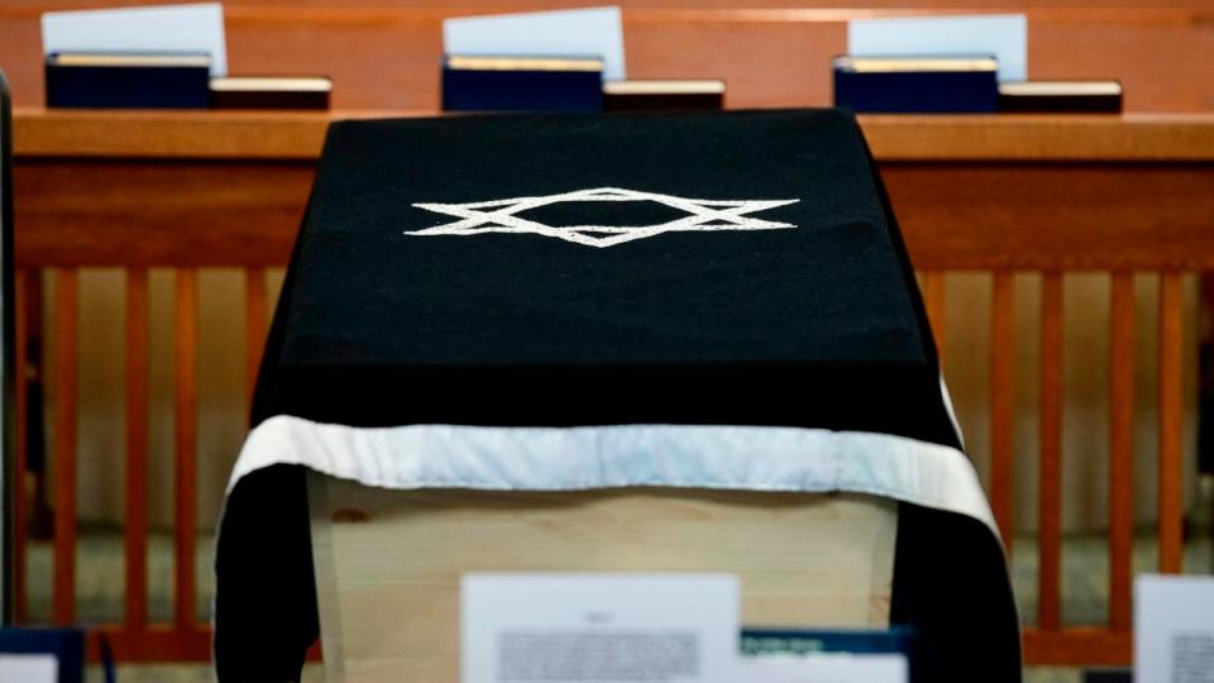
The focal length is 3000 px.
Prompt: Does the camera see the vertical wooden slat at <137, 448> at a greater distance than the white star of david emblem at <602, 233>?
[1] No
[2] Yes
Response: 2

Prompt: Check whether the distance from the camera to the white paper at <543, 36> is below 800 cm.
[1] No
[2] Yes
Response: 2

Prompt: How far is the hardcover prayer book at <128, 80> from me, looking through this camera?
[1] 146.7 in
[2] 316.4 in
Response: 1

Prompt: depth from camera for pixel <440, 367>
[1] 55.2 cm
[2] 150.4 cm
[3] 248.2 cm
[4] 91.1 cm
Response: 3

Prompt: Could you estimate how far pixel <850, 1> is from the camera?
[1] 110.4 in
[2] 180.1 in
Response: 2

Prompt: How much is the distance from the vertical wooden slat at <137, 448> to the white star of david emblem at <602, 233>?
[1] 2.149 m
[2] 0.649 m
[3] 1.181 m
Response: 3

